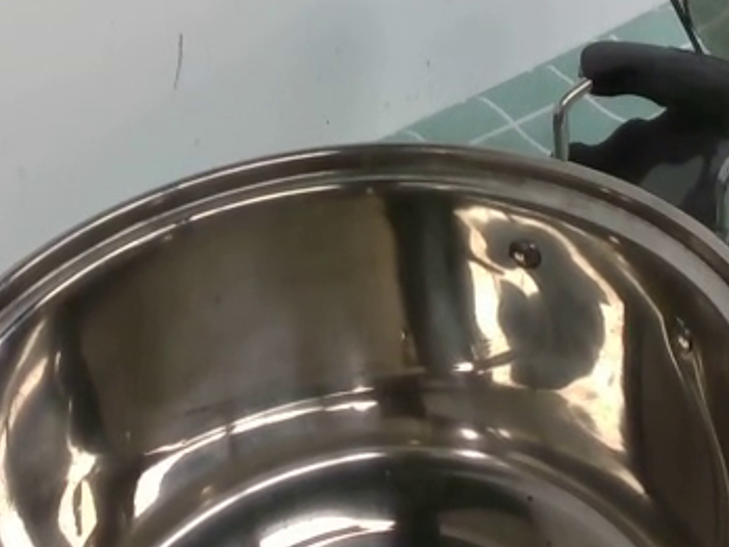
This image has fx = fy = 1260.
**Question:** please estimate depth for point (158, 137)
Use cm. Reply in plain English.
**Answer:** Point (158, 137) has a depth from the camera of 58.5 centimeters.

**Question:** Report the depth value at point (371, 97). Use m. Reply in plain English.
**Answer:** In this image, the depth of point (371, 97) is roughly 0.658 meters.

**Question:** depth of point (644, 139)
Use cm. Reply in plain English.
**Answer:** The camera sees point (644, 139) at a depth of 62.2 centimeters.

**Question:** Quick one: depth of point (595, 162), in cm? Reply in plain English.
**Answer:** Seen from the camera, point (595, 162) lies at a depth of 60.7 centimeters.

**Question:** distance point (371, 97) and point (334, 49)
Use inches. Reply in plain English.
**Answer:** The Euclidean distance from point (371, 97) to point (334, 49) measures 1.6 inches.

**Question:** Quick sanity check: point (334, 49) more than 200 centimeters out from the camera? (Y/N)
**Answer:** N.

